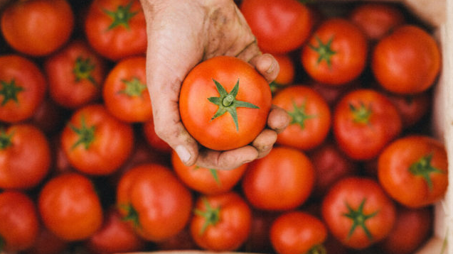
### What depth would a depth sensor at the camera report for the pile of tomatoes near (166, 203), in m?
0.607

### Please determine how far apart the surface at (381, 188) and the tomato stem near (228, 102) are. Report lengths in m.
0.219

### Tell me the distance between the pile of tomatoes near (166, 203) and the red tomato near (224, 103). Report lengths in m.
0.158

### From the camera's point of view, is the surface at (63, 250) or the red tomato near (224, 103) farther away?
surface at (63, 250)

